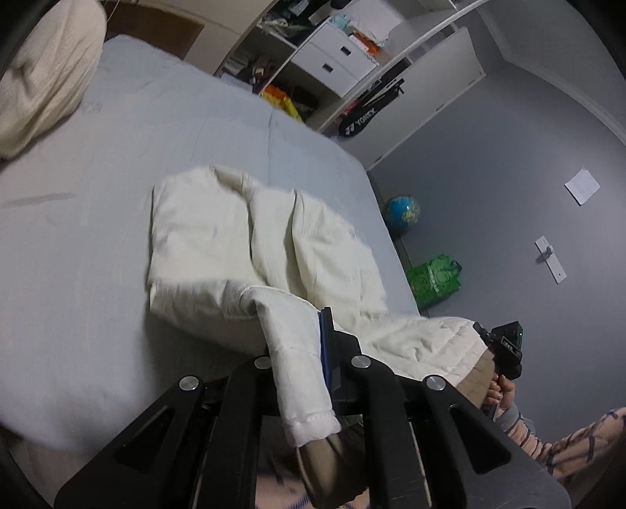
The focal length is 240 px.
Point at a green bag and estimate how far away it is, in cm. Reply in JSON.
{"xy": [434, 278], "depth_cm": 152.0}
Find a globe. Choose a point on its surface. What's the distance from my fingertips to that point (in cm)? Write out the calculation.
Where the fingertips would meet: at (311, 320), depth ≈ 13.1 cm
Globe: at (403, 212), depth ≈ 169.8 cm
Forward = object depth − fingertip depth = 169.8 − 13.1 = 156.7 cm
Right of the fingertips ≈ 68.7 cm
Down from the fingertips ≈ -37.7 cm
Total distance = √(forward² + right² + down²) = √(156.7² + 68.7² + (-37.7)²) = 175.2 cm
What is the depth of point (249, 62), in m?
1.333
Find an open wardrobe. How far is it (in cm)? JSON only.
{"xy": [321, 63], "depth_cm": 120.8}
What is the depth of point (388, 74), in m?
1.480
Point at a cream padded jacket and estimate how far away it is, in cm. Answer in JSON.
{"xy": [250, 235], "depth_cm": 35.7}
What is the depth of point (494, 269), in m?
1.355
